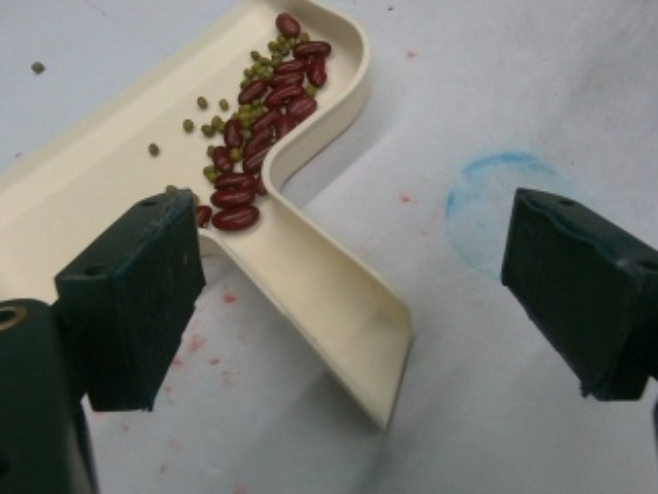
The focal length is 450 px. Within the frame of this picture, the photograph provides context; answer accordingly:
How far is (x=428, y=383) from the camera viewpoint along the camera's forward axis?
126 mm

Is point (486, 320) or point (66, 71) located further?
point (66, 71)

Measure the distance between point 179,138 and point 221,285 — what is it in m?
0.073

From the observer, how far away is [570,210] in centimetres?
9.1

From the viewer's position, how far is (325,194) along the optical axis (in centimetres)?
16.2

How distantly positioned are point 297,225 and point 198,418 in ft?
0.222

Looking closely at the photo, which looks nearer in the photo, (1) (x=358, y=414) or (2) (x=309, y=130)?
(1) (x=358, y=414)

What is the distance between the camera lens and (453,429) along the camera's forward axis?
0.120 metres

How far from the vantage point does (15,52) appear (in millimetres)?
241

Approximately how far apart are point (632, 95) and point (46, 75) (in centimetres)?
26.4

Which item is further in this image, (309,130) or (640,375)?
(309,130)

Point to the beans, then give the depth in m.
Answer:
(253, 114), 0.183 m

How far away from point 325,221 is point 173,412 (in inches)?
3.08

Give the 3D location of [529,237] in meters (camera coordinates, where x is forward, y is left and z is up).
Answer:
(0.097, -0.044, 0.002)

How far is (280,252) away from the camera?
154 mm

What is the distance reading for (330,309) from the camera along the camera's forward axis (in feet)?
0.465

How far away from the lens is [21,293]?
0.165 metres

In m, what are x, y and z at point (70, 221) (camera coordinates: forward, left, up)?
(0.176, 0.102, 0.010)
